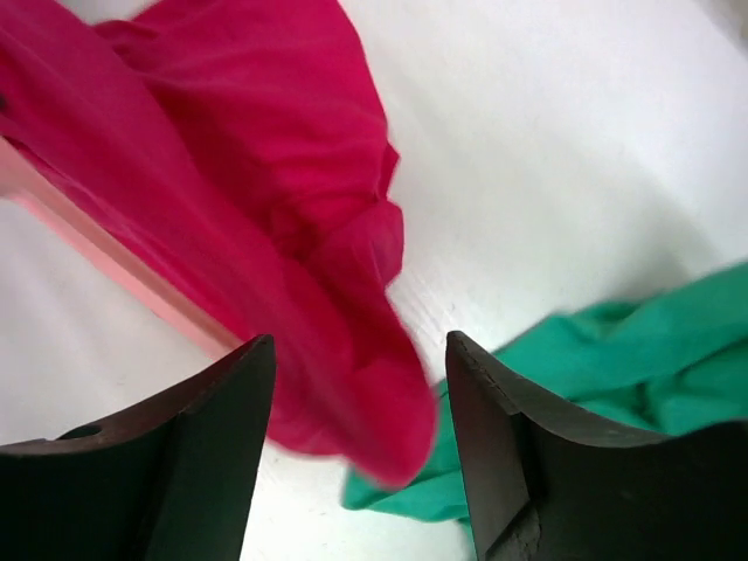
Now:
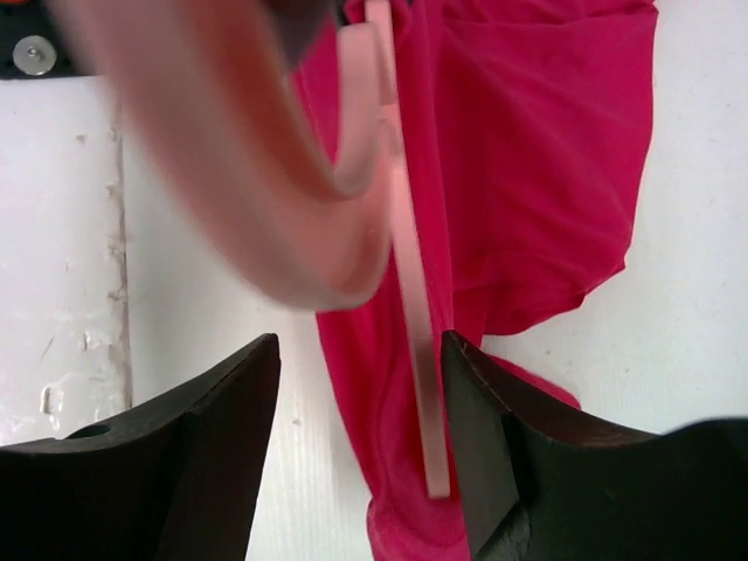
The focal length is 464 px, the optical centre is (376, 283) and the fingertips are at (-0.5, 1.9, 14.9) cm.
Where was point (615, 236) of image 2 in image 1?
[371, 136]
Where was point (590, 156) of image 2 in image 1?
[312, 84]
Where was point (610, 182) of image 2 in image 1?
[343, 96]
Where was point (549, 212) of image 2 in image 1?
[303, 150]
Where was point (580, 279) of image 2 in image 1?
[363, 188]
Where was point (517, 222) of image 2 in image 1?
[277, 176]
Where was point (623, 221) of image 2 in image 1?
[371, 120]
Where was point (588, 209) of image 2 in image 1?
[335, 129]
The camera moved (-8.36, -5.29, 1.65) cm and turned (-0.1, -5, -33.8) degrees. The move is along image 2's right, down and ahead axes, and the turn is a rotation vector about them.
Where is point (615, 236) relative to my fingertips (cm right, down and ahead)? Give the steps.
Match in image 1: (371, 136)
Lens distortion: small
Corrected for the turn = (371, 136) rotated by (0.1, 5, 33.8) degrees = (493, 168)
Parallax in x = 493 - 615 = -122 px
Pixels from centre = 493 - 376 = 117 px
Depth = (focal length · move right - pixels from centre · move ahead) / parallax = (464 · (-8.36) - 117 · 1.65) / (-122) = (-3879.04 - 193.05) / (-122) = -4072.09 / (-122) = 33.4 cm
Right of the camera ≈ 17.4 cm
Down from the camera ≈ -3.4 cm
Offset = (right, down, depth) - fingertips = (17.4, -3.4, 33.4) - (-0.5, 1.9, 14.9) = (17.9, -5.3, 18.5) cm
Between the fingers? no
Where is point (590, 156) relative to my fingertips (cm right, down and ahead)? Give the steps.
Match in image 1: (312, 84)
Lens distortion: small
Corrected for the turn = (312, 84) rotated by (0.1, 5, 33.8) degrees = (472, 92)
Parallax in x = 472 - 590 = -118 px
Pixels from centre = 472 - 376 = 96 px
Depth = (focal length · move right - pixels from centre · move ahead) / parallax = (464 · (-8.36) - 96 · 1.65) / (-118) = (-3879.04 - 158.4) / (-118) = -4037.44 / (-118) = 34.2 cm
Right of the camera ≈ 16.0 cm
Down from the camera ≈ -9.5 cm
Offset = (right, down, depth) - fingertips = (16.0, -9.5, 34.2) - (-0.5, 1.9, 14.9) = (16.5, -11.4, 19.3) cm
Between the fingers? no
